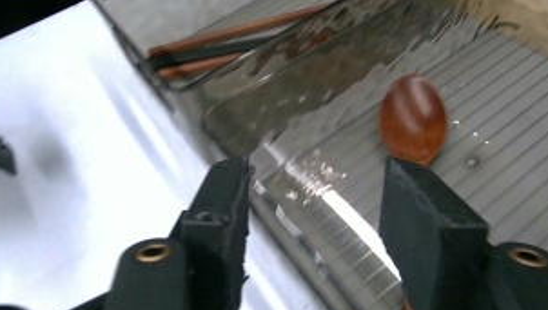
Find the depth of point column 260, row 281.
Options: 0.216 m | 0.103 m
0.216 m
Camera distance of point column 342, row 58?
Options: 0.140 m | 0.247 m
0.247 m
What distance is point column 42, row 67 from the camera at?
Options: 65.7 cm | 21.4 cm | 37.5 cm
37.5 cm
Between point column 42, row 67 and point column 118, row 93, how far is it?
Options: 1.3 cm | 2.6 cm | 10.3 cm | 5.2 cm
10.3 cm
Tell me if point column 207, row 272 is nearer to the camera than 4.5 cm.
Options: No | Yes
No
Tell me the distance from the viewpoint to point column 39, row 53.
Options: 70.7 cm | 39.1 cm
39.1 cm
